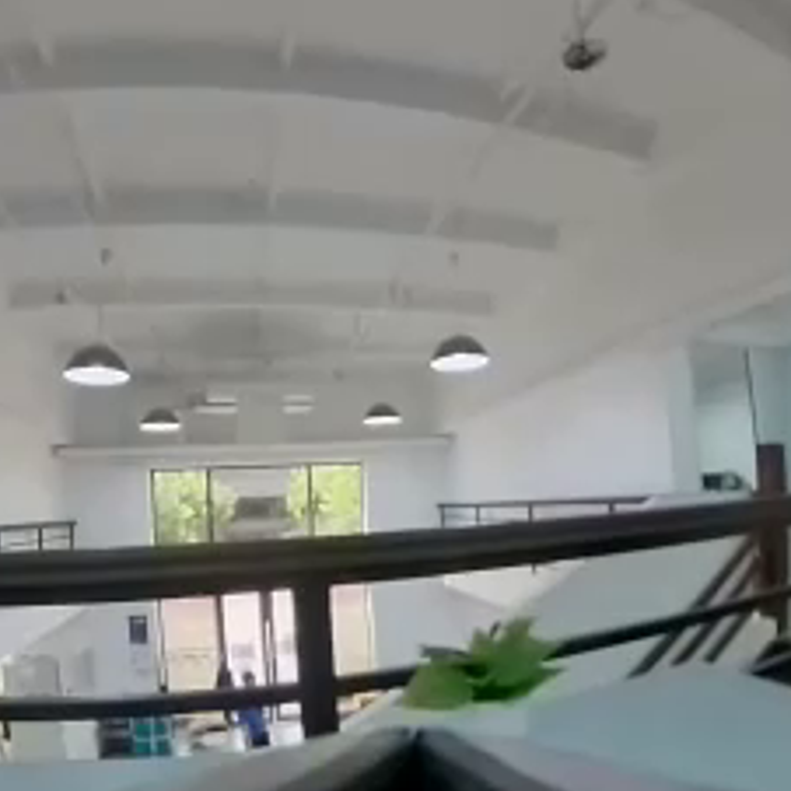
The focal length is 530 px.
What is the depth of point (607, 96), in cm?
330.3
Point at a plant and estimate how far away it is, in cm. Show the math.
Position in the image: (484, 670)
Endpoints: (402, 700), (550, 646)
Span in the image = √((550 - 402)² + (700 - 646)²) = 158 px
Actual span ≈ 16.9 cm
Depth = focal length × actual span / span in the image = 530 × 16.9 / 158 = 56.7 cm
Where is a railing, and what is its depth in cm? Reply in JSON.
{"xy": [145, 579], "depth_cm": 71.3}
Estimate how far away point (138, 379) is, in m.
6.675
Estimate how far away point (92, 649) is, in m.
7.484
